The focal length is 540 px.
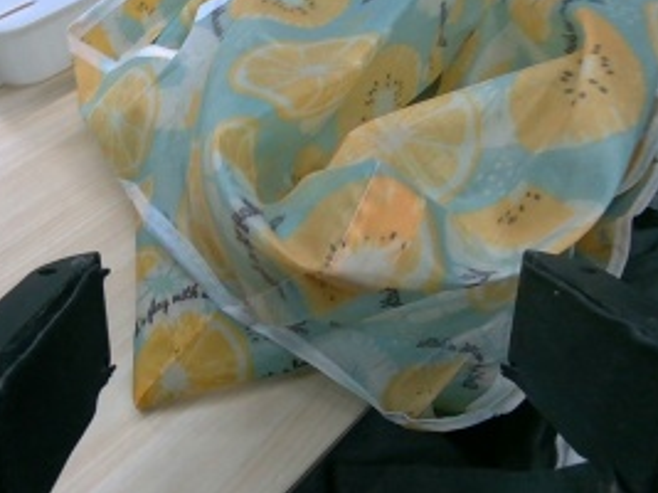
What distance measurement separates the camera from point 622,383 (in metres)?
0.08

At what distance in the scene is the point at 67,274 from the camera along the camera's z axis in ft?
0.28

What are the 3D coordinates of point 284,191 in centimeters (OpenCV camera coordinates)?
(-1.6, -1.9, 18.3)

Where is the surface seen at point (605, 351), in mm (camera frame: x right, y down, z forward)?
(38, 15, 79)

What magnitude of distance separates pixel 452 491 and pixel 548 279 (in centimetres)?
17.6

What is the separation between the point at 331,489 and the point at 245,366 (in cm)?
6.6

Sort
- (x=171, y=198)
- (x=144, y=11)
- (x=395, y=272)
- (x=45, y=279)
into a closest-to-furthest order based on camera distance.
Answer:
(x=45, y=279)
(x=395, y=272)
(x=171, y=198)
(x=144, y=11)

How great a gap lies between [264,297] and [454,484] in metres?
0.13

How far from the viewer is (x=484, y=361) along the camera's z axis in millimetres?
183

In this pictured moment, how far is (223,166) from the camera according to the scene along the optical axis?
161mm

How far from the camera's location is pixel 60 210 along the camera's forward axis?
0.750 feet

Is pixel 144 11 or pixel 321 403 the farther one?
pixel 144 11

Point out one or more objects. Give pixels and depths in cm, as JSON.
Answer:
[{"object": "cloth", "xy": [388, 156], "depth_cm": 16.9}]

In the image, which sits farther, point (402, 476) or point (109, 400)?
point (402, 476)

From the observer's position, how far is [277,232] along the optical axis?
15.8cm

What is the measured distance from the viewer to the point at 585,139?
6.62 inches

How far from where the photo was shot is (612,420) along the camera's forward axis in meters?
0.08

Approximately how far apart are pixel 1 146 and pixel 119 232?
0.275 feet
